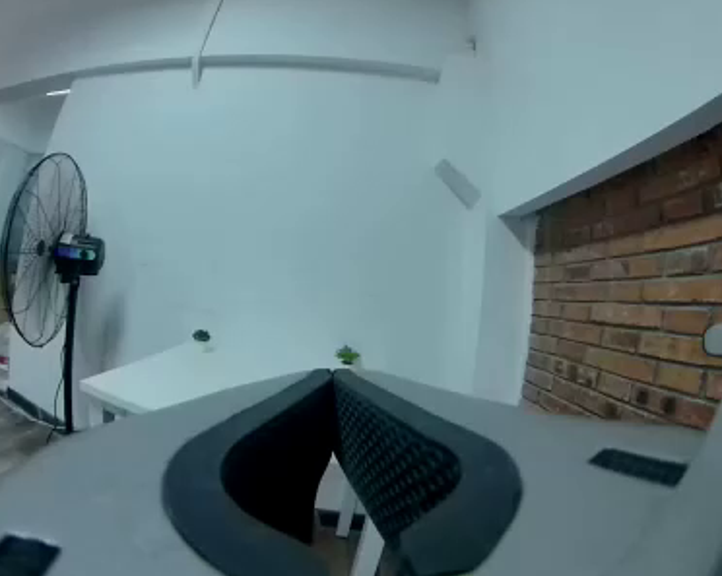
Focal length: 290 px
Question: Is pixel <472, 185> in excess of 2000 mm from the lens? True or false?
Answer: false

Question: Say the depth of pixel <482, 192>.
Answer: 1032 mm

Question: please estimate depth for pixel <243, 363>
Answer: 989 mm

